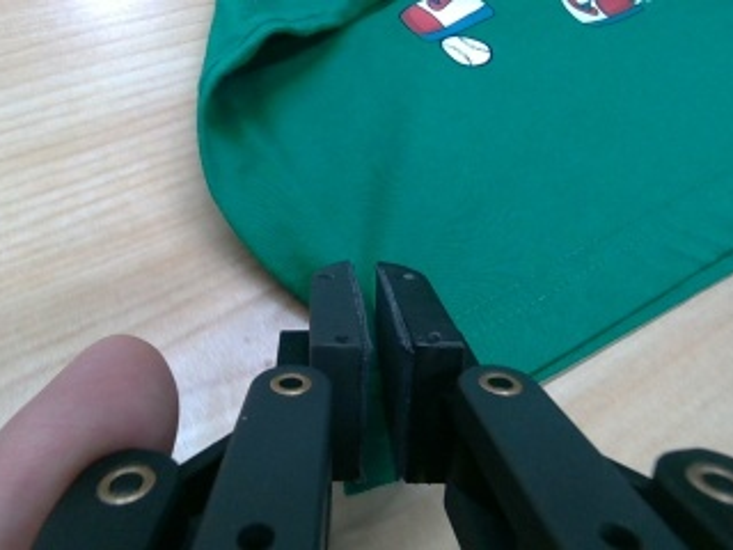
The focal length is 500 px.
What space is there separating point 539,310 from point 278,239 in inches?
2.36

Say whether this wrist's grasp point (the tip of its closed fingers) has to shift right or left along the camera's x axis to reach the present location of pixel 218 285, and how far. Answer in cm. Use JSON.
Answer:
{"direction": "left", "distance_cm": 3.5}

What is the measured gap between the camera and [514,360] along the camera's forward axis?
4.11 inches

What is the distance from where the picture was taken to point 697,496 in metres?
0.054

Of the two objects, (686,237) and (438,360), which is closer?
(438,360)

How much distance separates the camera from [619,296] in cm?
12.5

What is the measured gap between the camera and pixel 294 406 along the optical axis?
6.3cm

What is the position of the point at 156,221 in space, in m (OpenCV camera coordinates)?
(-0.055, -0.014, 0.125)

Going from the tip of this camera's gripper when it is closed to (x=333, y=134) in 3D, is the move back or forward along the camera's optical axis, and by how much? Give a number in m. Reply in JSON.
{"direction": "forward", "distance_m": 0.027}

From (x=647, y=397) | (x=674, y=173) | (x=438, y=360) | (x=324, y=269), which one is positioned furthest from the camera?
(x=674, y=173)

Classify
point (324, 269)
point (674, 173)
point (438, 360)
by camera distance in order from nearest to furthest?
1. point (438, 360)
2. point (324, 269)
3. point (674, 173)

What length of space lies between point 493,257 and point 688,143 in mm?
97

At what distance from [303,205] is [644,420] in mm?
93

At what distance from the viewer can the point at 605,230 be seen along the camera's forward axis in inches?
5.35

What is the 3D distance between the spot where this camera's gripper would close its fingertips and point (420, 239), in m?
0.021

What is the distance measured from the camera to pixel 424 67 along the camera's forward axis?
16.7 cm

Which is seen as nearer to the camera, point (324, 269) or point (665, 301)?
point (324, 269)

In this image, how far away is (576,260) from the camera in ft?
0.412

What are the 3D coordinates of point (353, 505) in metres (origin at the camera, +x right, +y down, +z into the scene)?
(-0.003, 0.045, 0.097)

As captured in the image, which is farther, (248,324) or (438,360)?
(248,324)

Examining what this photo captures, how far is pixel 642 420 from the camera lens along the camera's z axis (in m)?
0.119

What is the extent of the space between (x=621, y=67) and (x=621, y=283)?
101 mm

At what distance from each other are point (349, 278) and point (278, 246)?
23mm

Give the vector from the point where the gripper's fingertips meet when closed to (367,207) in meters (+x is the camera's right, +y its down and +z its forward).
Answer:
(0.001, -0.024, 0.009)

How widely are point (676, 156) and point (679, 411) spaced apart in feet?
0.277

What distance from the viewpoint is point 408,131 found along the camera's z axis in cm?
14.5

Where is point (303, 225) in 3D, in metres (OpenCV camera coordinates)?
(-0.015, -0.011, 0.115)
